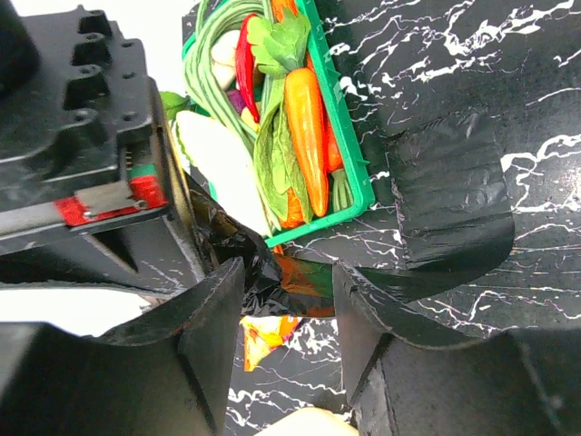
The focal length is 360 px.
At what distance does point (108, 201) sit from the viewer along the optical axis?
0.230ft

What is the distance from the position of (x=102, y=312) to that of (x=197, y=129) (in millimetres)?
328

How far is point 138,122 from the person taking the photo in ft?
0.241

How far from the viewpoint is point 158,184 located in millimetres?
74

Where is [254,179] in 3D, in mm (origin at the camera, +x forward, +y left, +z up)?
(468, 49, 55)

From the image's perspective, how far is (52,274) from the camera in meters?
0.114

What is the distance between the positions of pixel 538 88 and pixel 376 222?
0.211 m

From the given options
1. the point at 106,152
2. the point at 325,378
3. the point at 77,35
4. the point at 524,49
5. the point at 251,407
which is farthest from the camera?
the point at 251,407

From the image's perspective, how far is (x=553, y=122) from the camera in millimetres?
323

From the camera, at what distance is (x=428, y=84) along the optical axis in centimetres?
39.4

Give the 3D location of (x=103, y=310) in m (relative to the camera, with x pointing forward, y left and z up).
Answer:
(0.557, 0.299, -0.141)

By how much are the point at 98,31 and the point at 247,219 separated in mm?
403

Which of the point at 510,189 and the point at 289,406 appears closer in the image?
the point at 510,189

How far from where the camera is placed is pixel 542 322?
333 millimetres

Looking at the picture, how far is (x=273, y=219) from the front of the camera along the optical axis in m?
0.446

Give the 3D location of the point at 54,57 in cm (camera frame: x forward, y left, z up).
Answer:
(8.4, 5.7, 3.9)

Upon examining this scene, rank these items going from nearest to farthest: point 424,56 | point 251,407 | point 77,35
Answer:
point 77,35 < point 424,56 < point 251,407

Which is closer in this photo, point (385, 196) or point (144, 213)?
point (144, 213)

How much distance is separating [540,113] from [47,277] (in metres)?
0.399

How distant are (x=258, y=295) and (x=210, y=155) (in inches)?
13.32

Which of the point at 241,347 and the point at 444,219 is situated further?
the point at 241,347

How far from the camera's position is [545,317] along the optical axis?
0.331 meters

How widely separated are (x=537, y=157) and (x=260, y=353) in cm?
42.7
